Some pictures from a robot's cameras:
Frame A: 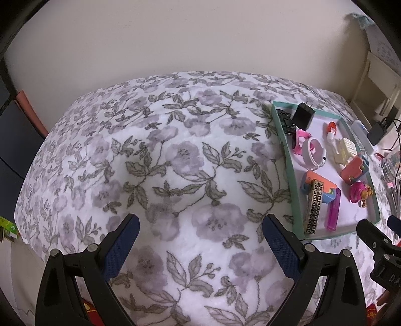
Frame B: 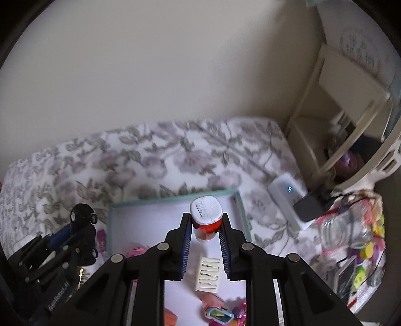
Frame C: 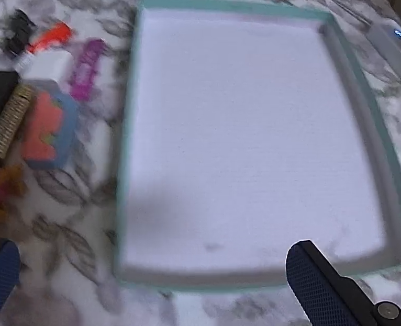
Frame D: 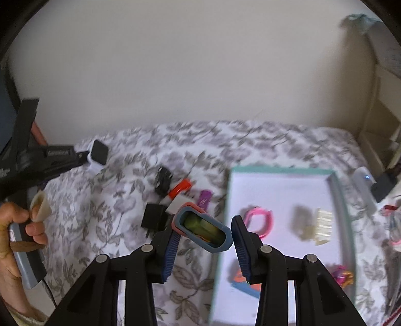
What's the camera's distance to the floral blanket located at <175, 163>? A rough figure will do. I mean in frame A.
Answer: 268 mm.
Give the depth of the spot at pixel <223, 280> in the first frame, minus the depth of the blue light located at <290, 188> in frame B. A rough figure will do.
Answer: -93 mm.
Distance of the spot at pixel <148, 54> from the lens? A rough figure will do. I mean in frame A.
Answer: 423 mm.
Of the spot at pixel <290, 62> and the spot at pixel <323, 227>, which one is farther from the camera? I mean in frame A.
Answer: The spot at pixel <290, 62>.
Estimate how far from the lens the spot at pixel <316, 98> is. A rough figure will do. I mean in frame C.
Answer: 303 mm.
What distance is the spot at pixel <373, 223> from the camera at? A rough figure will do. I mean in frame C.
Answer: 245 mm.
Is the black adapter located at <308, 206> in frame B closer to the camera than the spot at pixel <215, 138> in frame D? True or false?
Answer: True.
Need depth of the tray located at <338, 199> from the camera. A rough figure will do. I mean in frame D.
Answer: 214 mm.
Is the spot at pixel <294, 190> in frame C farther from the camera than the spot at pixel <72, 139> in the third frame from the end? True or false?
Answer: False.
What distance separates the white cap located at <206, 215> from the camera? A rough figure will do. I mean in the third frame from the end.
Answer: 100 mm.
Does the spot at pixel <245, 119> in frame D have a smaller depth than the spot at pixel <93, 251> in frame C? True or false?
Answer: False.
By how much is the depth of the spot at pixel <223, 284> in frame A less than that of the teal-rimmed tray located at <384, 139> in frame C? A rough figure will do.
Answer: 100 mm.
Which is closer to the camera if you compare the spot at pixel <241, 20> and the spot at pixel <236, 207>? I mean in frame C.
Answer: The spot at pixel <236, 207>.
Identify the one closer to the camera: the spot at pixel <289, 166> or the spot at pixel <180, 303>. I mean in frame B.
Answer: The spot at pixel <180, 303>.
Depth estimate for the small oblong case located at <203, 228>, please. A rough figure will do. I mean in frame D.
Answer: 94 mm.
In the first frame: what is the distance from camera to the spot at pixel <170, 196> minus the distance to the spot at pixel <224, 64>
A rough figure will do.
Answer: -196 mm.
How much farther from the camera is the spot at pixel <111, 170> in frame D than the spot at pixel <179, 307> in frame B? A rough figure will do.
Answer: 253 mm.
